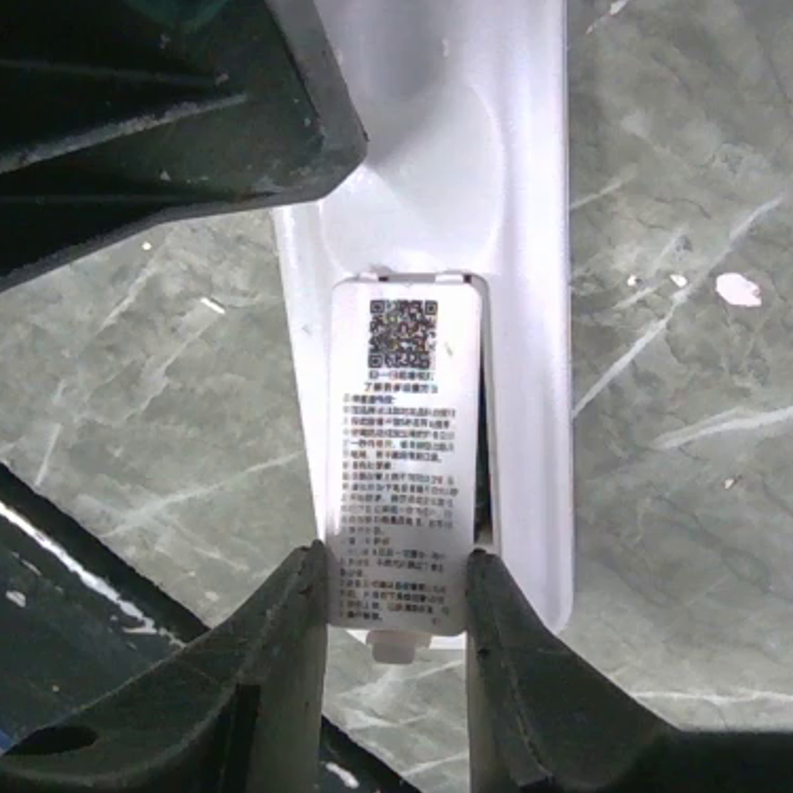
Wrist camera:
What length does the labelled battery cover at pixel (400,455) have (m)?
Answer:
around 0.063m
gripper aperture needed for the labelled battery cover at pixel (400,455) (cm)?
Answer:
around 2.3cm
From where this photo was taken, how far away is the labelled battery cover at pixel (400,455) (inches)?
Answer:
around 5.6in
